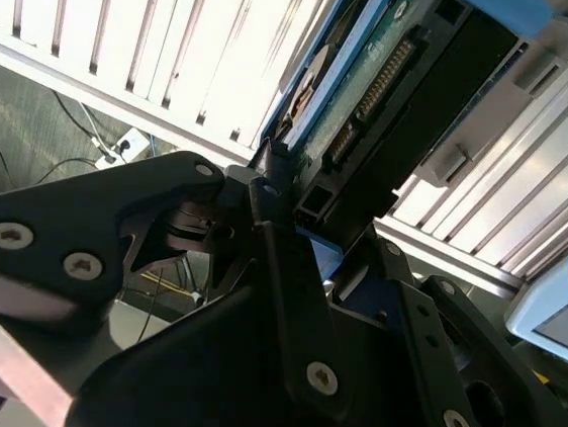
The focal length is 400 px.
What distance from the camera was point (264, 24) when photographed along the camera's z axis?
1.212ft

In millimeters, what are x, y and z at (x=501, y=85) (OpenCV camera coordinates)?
(202, -119, 368)

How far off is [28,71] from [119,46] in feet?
0.352

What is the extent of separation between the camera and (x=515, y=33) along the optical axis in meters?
0.092

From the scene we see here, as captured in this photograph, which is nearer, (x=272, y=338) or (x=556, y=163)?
(x=272, y=338)

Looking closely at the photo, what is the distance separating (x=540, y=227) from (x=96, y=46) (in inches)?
20.69

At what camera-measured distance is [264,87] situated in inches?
15.88

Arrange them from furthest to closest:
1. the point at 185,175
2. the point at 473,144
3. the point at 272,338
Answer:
1. the point at 473,144
2. the point at 185,175
3. the point at 272,338

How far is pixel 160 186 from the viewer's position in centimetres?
9.5

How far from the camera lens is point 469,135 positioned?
15.65 inches

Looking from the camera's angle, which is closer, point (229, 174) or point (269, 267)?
point (269, 267)

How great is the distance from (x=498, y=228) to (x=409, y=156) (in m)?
0.424

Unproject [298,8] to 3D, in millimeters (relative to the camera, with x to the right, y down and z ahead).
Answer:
(13, -186, 359)

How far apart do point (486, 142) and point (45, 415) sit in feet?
1.407

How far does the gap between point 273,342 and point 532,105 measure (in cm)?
41.9

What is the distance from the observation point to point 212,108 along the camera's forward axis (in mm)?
421

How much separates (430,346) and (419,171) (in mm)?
369

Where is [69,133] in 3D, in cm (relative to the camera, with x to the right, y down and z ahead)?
(-75.9, -28.4, 139.8)

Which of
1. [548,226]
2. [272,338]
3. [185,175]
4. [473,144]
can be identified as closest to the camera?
[272,338]

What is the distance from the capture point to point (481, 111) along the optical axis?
384mm

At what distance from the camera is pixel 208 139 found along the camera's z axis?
439 mm

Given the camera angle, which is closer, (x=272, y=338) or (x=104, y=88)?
(x=272, y=338)

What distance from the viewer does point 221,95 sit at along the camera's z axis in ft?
1.352
